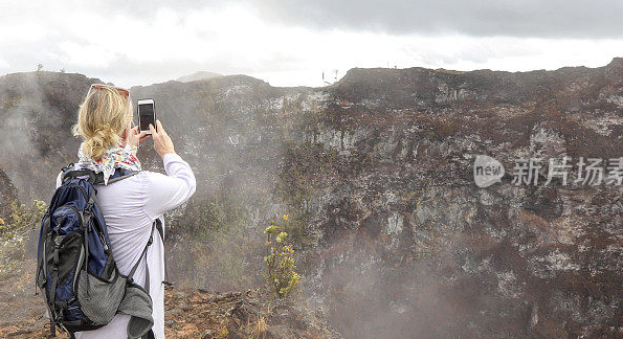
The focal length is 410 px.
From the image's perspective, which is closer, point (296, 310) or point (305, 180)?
point (296, 310)

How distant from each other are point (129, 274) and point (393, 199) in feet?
62.5

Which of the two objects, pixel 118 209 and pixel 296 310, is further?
pixel 296 310

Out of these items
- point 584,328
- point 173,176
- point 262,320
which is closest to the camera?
point 173,176

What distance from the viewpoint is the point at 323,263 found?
64.7ft

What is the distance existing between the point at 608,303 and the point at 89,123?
20.9 m

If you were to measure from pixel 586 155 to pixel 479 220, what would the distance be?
18.2ft

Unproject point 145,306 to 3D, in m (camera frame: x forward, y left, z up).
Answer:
(2.21, 0.92, -0.75)

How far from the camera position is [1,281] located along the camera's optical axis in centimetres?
781

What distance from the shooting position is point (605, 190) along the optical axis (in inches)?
753

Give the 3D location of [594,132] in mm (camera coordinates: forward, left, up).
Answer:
(19891, -13026, 1719)

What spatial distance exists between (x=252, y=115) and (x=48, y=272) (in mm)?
21144

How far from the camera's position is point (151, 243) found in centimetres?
233

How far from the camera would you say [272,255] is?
724 cm

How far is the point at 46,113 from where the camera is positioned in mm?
21581

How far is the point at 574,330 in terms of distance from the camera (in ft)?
56.9

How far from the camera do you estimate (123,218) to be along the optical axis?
2150 mm

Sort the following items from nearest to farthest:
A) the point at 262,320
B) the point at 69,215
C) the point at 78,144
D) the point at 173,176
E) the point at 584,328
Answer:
1. the point at 69,215
2. the point at 173,176
3. the point at 262,320
4. the point at 584,328
5. the point at 78,144

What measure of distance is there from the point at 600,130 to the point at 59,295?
23.3 metres

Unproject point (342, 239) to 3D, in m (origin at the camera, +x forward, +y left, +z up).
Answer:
(20.22, -1.49, -3.40)

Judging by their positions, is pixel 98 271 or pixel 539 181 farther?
pixel 539 181

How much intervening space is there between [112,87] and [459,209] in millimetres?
19791

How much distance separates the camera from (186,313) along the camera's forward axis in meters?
6.67
